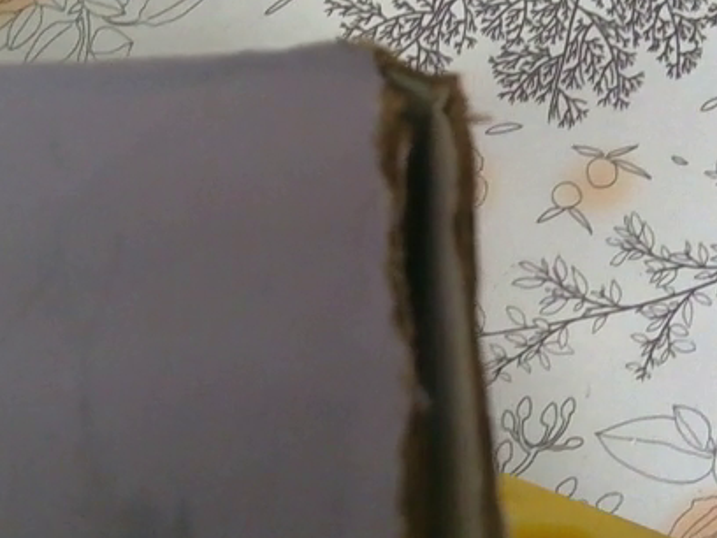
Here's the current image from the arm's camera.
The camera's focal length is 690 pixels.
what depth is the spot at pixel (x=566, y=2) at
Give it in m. 0.142 m.
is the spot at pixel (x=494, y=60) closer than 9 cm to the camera No.
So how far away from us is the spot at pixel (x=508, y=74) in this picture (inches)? 5.7 in.
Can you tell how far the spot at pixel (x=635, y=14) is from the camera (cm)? 14.1 cm.
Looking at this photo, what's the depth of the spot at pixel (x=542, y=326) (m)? 0.146 m.
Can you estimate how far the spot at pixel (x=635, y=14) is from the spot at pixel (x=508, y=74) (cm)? 3.0 cm.
